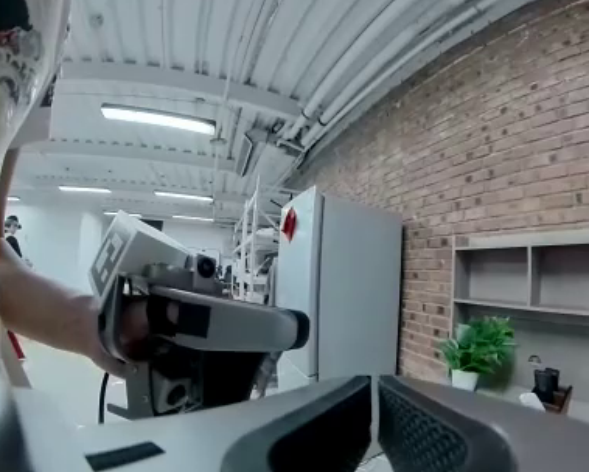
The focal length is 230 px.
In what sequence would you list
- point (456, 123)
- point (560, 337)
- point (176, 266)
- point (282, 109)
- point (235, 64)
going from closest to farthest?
point (176, 266) < point (560, 337) < point (456, 123) < point (235, 64) < point (282, 109)

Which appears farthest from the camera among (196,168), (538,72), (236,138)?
(196,168)

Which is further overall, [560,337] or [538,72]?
[538,72]

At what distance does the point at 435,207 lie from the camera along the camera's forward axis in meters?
1.084

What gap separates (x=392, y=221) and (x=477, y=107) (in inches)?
29.65

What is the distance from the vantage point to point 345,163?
2140 mm

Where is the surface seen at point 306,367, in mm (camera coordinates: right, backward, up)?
(30, -973, -582)

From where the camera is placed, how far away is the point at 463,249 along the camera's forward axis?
0.756 m

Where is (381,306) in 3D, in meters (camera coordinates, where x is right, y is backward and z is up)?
(0.440, -1.129, -0.369)

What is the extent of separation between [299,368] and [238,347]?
107.2 cm

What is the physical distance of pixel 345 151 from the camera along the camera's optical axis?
2170 millimetres

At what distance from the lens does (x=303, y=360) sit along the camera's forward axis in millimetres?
1008

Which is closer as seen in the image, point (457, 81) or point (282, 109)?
point (457, 81)

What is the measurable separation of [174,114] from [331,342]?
257.8 centimetres

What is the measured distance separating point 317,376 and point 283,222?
807 millimetres

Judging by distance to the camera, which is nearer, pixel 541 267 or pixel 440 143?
pixel 541 267

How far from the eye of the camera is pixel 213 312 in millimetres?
143

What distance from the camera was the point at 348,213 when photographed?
112.5 cm

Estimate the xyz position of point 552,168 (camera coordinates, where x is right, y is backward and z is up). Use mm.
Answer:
(909, -526, 295)

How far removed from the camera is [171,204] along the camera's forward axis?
15.706 feet

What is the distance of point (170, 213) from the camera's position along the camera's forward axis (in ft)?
15.629

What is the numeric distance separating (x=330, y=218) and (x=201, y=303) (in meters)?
0.974

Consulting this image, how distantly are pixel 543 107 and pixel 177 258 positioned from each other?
124.0 cm
